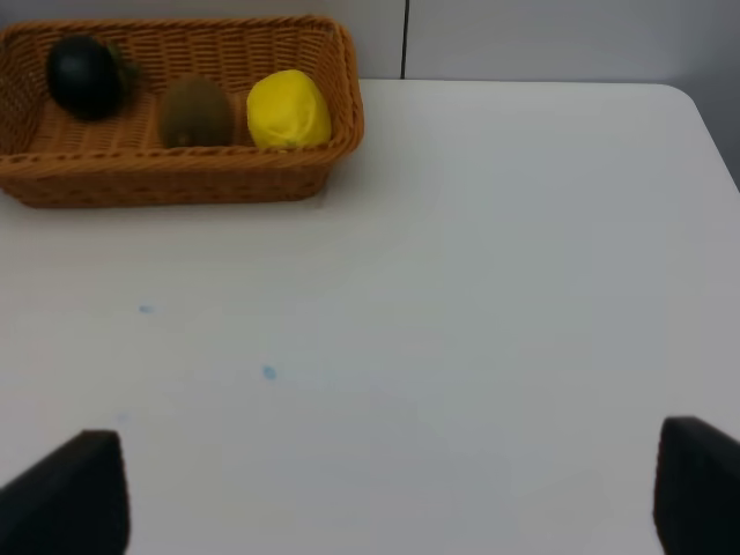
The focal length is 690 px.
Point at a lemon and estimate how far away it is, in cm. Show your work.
Location: (286, 104)
Opposite edges: (247, 115), (326, 104)
Apparent size = sqrt((326 - 247)**2 + (115 - 104)**2) = 80 px
Physical size ~ 5.6 cm
Distance = focal length * physical size / apparent size = 690 * 5.6 / 80 = 48.3 cm
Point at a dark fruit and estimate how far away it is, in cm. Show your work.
Location: (86, 75)
Opposite edges: (86, 36), (86, 119)
Apparent size = 119 - 36 = 83 px
Physical size ~ 5.8 cm
Distance = focal length * physical size / apparent size = 690 * 5.8 / 83 = 48.2 cm
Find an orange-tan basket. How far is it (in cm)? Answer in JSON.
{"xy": [60, 162], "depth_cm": 42.1}
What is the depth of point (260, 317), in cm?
42.6
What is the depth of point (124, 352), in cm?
40.7
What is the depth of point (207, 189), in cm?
46.7
